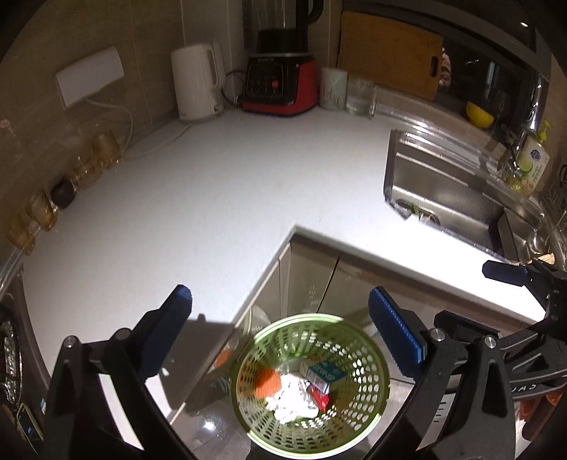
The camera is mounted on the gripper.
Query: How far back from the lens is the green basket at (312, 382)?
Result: roughly 16.5 in
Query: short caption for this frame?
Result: Robot grippers at a kitchen counter
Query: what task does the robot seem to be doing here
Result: It seems to be tidying up the kitchen, putting loose items or trash into a basket.
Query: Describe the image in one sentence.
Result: Black gripper fingers with blue inner pads are in front of a white corner kitchen counter with a kettle, a blender and a sink, and a green perforated basket holding a few small items sits below the counter edge.
